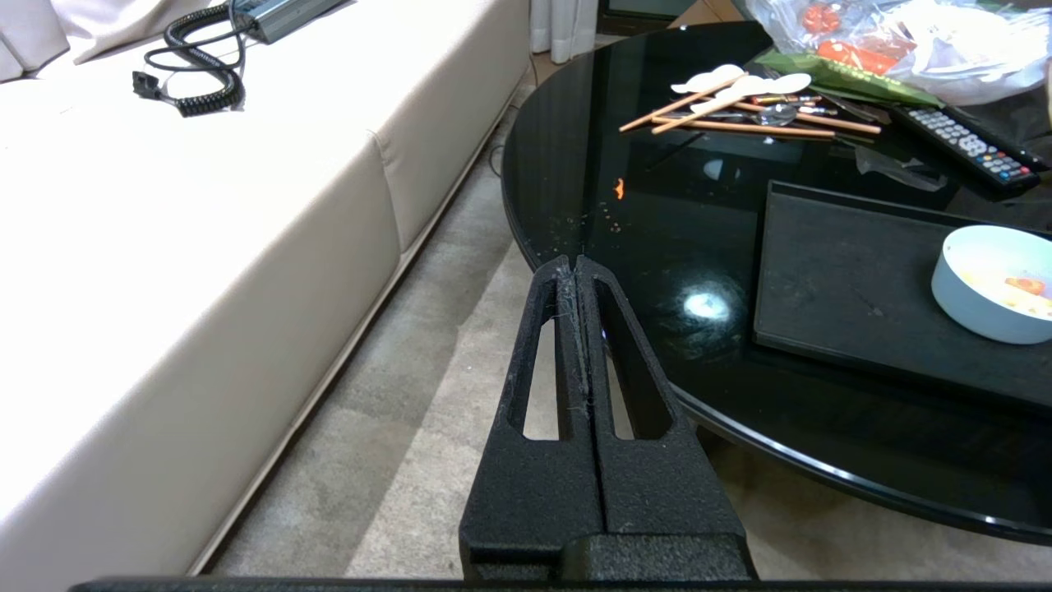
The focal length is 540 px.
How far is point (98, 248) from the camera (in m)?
0.64
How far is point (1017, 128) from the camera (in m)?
0.74
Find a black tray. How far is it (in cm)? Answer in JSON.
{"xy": [849, 311], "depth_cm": 50.0}
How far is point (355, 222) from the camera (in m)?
0.85
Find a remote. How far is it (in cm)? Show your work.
Location: (998, 161)
Edge pixels: (900, 106), (1036, 184)
Size in pixels = √((1036 − 900)² + (184 − 106)²) = 157 px
Real size ≈ 18.7 cm
Depth = focal length × real size / size in pixels = 540 × 18.7 / 157 = 64.3 cm
